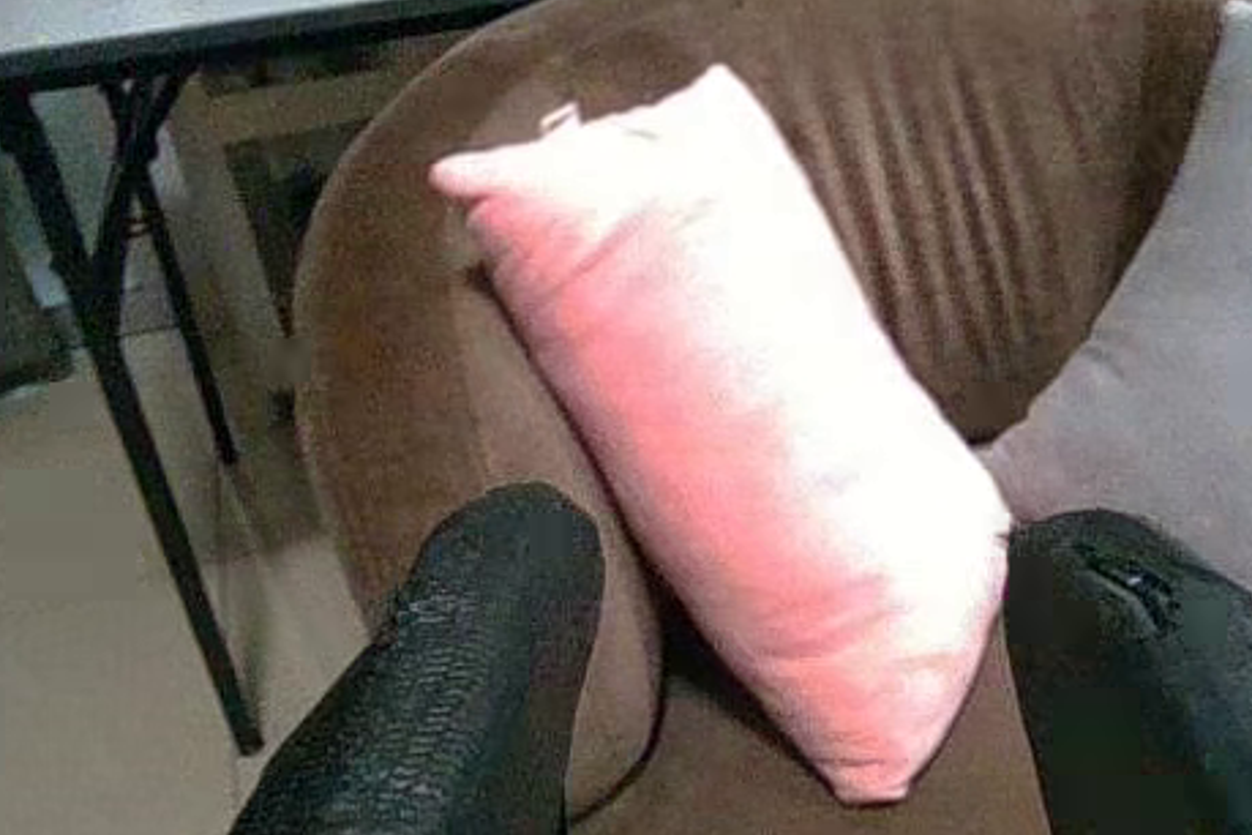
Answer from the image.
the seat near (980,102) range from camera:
871 mm
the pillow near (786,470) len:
394 mm
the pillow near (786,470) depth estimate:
606 mm
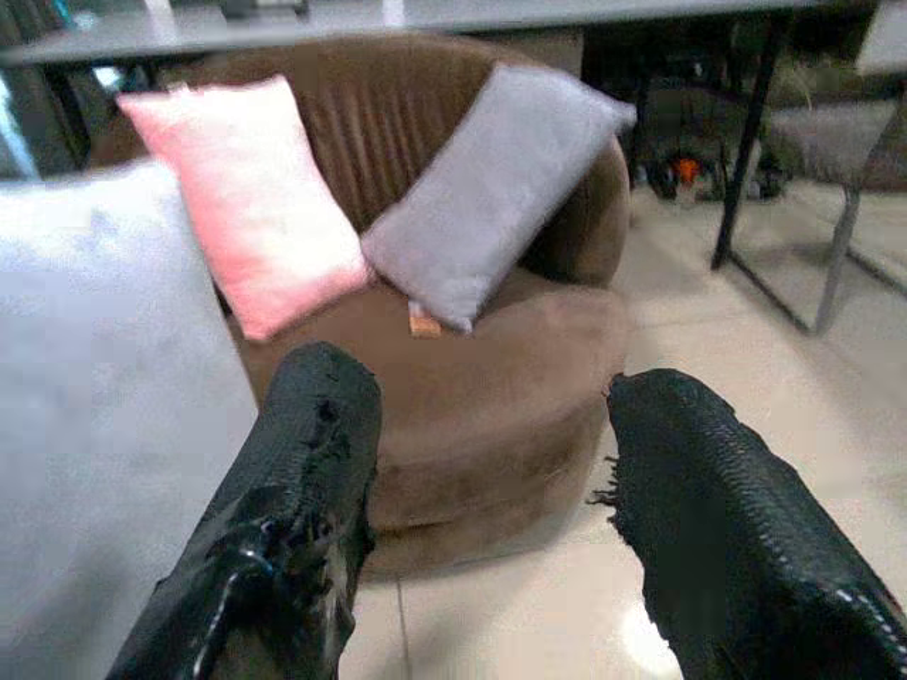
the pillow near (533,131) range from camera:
824 mm
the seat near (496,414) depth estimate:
741 mm
